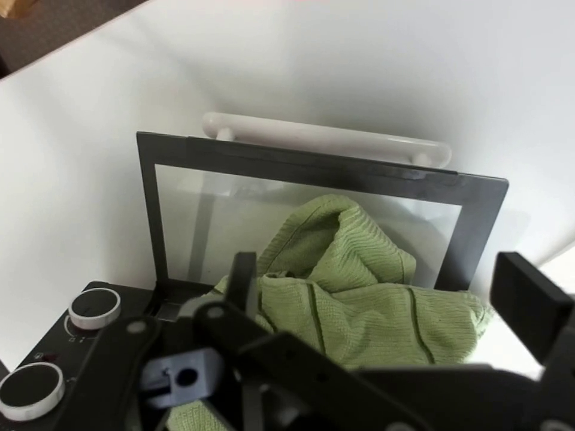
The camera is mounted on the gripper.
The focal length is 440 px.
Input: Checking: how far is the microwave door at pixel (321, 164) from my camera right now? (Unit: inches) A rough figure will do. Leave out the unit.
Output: 13
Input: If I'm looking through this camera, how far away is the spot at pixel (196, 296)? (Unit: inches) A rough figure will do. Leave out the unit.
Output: 17
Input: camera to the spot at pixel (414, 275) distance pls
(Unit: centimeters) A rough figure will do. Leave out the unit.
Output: 35
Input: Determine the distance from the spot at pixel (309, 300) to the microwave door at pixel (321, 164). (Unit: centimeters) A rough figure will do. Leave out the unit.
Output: 10
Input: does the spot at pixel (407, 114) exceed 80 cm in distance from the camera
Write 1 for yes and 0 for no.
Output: 0
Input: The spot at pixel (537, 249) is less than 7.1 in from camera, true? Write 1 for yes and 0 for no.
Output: 0
